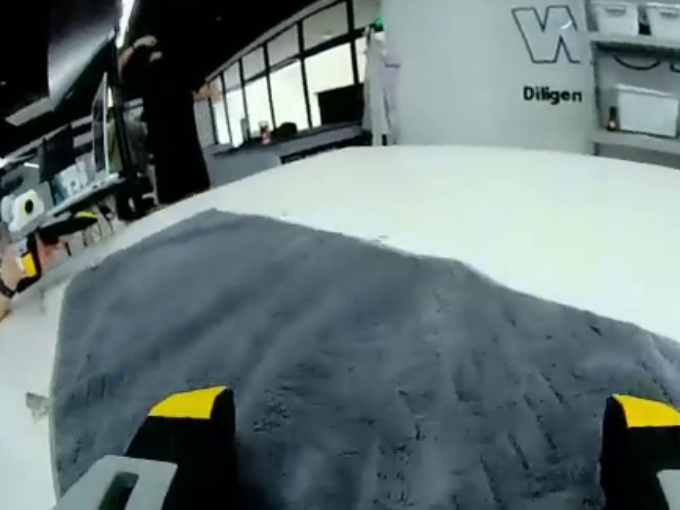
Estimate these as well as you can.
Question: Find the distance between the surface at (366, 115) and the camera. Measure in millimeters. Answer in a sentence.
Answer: From the lens, the surface at (366, 115) is about 2495 millimeters away.

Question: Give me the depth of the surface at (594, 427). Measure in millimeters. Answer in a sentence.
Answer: The surface at (594, 427) is at a depth of 100 millimeters.

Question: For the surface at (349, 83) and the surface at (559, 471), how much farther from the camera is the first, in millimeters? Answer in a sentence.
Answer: Depth-wise, the surface at (349, 83) exceeds the surface at (559, 471) by 3754 millimeters.

